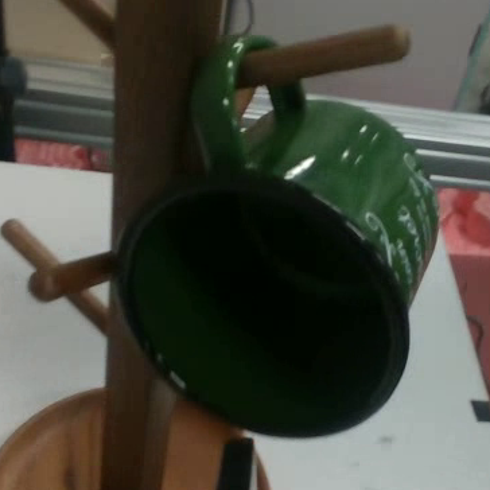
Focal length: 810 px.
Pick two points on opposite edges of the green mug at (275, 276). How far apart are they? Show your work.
True size: about 10.8 cm
Opposite edges: (213, 410), (354, 107)
Apparent size = sqrt((354 - 213)^2 + (410 - 107)^2) = 334 px
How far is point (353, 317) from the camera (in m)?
0.30
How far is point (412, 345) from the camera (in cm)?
57.7
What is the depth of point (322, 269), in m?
0.31
